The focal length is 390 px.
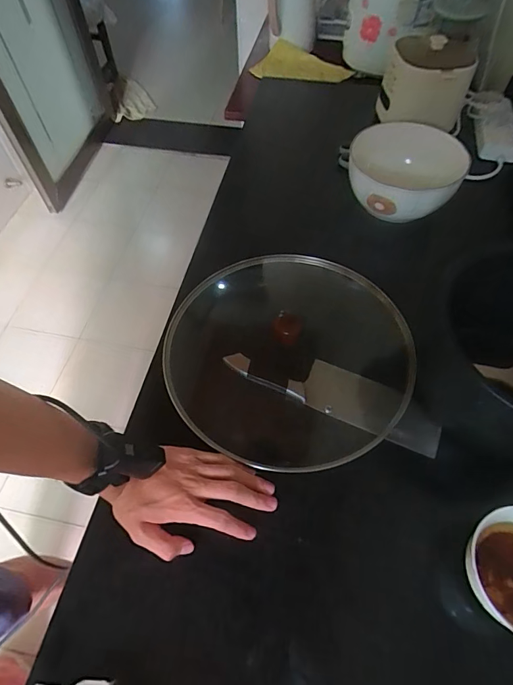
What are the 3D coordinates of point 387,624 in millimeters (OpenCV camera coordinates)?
(131, 282, 393)

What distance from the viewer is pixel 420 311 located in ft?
1.76

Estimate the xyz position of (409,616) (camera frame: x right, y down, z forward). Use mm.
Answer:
(154, 275, 395)

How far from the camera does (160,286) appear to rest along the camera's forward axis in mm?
1631

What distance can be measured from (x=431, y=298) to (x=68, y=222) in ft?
5.64

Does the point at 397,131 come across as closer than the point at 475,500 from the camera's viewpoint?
No

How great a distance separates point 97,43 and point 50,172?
0.94m

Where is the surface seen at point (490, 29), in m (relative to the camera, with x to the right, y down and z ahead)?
(0.497, -0.665, 0.835)

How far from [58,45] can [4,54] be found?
1.061 ft

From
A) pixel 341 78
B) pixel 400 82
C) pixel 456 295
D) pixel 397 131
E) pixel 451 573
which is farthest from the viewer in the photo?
pixel 341 78

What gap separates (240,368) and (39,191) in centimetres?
161.4

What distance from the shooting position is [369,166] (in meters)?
0.72

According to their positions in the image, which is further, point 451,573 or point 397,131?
point 397,131

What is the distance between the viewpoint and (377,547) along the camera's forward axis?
42.8 cm

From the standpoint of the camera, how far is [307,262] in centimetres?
62.4

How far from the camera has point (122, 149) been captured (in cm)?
191.7

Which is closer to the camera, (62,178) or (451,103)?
(451,103)

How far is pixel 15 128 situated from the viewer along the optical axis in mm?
1507

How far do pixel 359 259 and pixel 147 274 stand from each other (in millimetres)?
1224

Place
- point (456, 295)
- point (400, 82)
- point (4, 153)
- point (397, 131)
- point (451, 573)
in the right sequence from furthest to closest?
point (4, 153)
point (400, 82)
point (397, 131)
point (456, 295)
point (451, 573)

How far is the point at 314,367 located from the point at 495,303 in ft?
0.79

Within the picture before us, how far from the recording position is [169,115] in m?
2.05

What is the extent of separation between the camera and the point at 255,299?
770 millimetres
